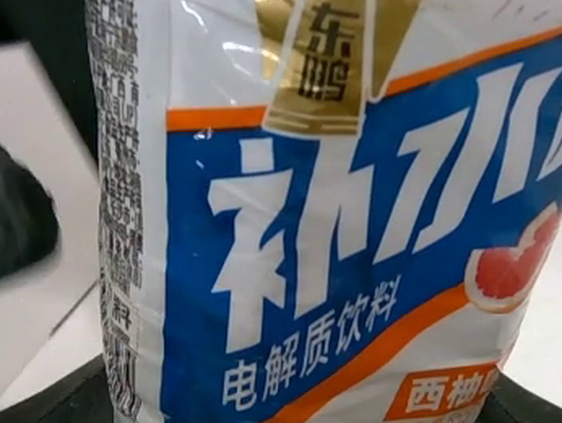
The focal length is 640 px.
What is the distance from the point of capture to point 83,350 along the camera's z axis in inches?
30.34

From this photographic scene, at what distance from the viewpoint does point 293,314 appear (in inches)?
2.81

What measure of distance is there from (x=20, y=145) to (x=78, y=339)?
24.2cm

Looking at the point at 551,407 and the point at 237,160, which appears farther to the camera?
the point at 551,407

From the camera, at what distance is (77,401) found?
10.4 centimetres

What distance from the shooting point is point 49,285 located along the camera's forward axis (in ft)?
2.62

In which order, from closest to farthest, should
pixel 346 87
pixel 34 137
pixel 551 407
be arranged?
pixel 346 87 < pixel 551 407 < pixel 34 137

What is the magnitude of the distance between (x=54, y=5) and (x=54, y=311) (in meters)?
0.70

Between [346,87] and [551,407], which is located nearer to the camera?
[346,87]

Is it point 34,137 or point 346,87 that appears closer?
point 346,87

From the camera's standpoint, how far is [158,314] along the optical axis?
73 millimetres

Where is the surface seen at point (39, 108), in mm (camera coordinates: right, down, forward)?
(-255, -108, 701)

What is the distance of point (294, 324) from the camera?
0.07 m

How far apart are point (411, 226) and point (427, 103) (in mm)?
14

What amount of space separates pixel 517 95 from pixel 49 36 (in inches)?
5.96

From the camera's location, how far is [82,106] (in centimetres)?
18.8

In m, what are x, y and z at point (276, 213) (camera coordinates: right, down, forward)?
(0.000, 0.000, 0.065)

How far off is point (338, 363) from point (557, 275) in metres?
0.41

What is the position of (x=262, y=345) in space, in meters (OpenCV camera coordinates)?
(-0.002, 0.015, 0.073)

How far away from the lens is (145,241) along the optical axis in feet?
0.23

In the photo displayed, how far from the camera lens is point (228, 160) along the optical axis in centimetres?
6.3

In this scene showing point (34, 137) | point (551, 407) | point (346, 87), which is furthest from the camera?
point (34, 137)

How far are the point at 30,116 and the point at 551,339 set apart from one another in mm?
560
